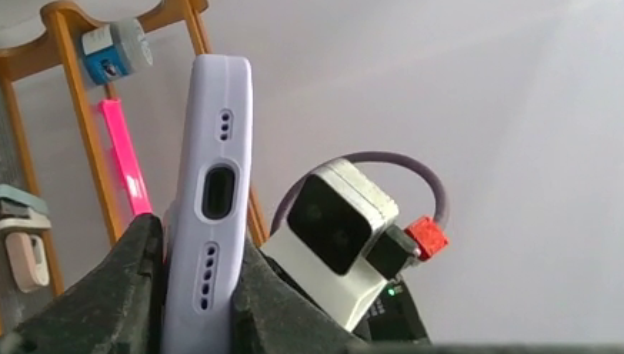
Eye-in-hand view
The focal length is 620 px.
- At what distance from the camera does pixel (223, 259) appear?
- 103 millimetres.
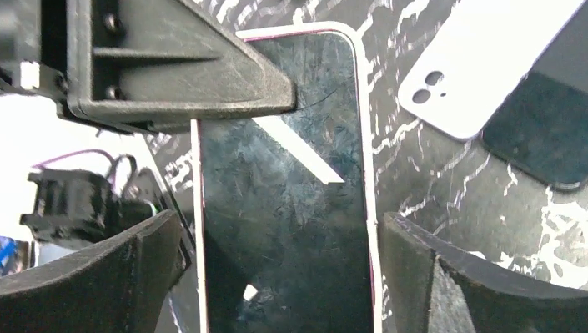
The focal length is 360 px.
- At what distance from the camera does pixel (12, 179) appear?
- 369 millimetres.
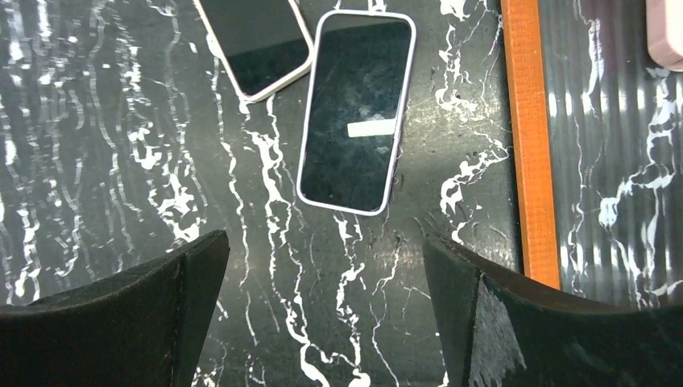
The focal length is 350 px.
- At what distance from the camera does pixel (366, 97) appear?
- 265 millimetres.
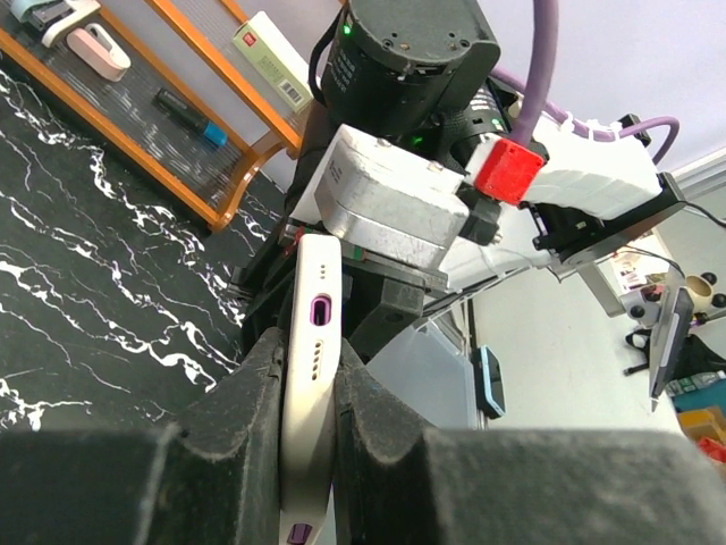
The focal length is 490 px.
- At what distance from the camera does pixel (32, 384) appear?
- 371 millimetres.
